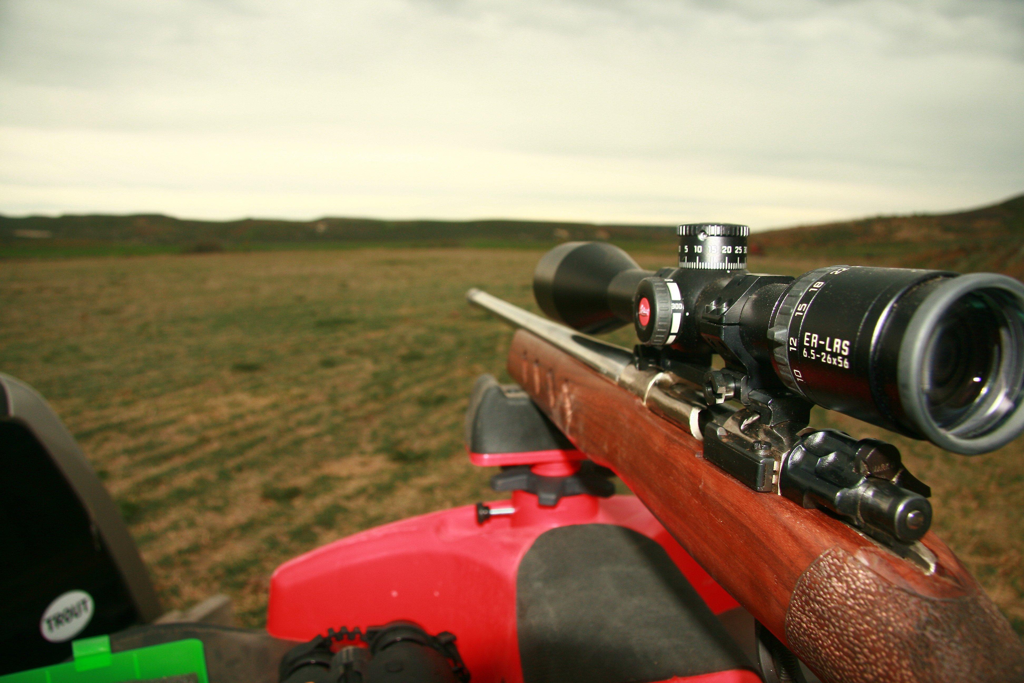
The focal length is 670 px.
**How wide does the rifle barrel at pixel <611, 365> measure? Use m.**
It measures about 0.023 m.

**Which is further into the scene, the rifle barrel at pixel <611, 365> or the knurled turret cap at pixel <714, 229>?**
The rifle barrel is further.

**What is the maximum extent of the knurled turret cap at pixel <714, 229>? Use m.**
It's about 0.038 m long.

